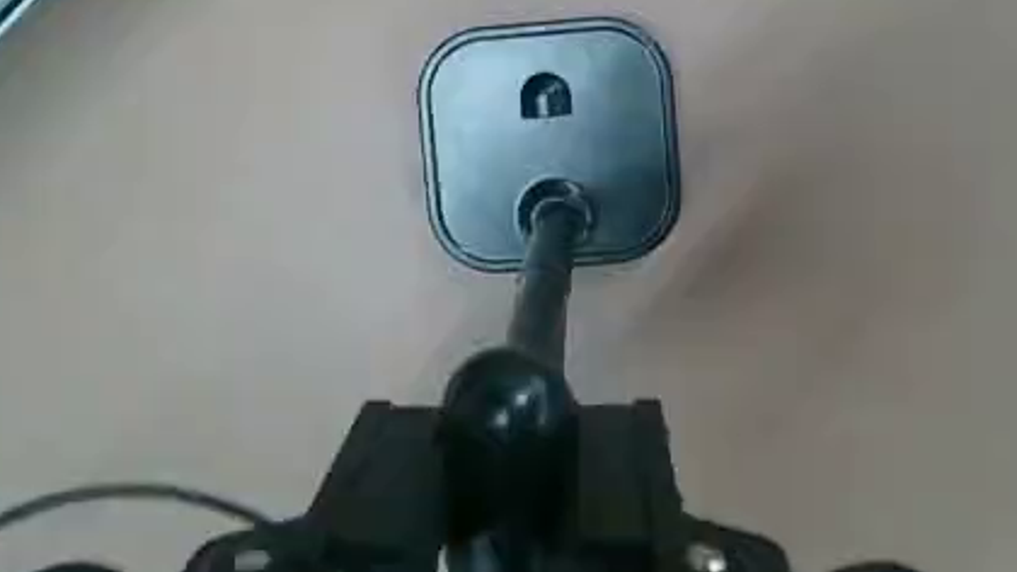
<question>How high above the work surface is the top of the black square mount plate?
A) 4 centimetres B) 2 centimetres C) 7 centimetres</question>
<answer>B</answer>
